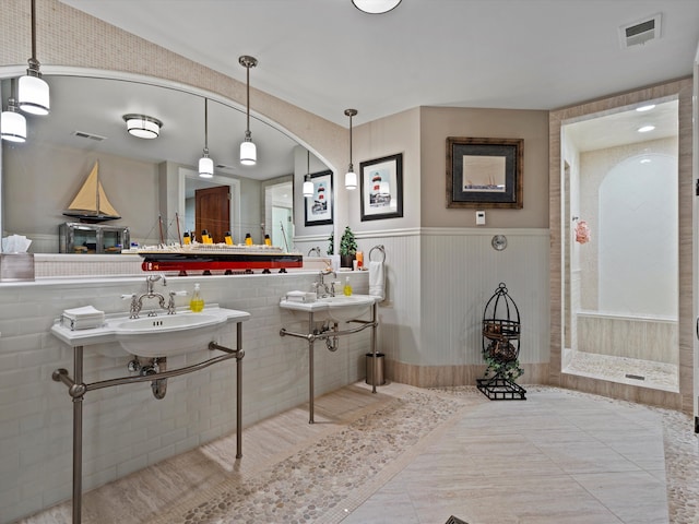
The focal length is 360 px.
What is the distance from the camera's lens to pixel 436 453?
2104mm

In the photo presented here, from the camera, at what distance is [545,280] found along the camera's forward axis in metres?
3.24

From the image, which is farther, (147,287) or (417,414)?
(417,414)

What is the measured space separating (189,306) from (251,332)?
0.50 m

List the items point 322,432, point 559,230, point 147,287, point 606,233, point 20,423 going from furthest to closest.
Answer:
point 606,233 > point 559,230 > point 322,432 > point 147,287 > point 20,423

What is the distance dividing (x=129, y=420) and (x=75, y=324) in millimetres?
675

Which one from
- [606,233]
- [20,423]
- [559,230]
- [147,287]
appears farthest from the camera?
[606,233]

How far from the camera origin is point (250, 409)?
2441mm

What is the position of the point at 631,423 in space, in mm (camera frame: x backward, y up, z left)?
(-2508, -1138, -1994)

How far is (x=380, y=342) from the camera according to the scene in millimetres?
3443

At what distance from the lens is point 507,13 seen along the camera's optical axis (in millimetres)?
1961

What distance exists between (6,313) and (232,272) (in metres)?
1.20

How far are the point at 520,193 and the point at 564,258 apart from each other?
79cm

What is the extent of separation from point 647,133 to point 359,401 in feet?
12.8

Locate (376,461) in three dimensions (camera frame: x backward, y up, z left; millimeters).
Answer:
(-2016, -1132, -152)

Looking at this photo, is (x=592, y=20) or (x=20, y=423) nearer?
(x=20, y=423)

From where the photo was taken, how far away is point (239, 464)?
6.48 ft

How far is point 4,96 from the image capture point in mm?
1746

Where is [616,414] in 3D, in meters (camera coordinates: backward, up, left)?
(-2.64, -1.13, -1.99)

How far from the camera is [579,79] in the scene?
2674 millimetres

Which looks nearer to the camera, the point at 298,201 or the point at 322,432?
the point at 322,432

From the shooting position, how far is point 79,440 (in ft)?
4.71

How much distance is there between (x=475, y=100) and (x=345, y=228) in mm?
1624
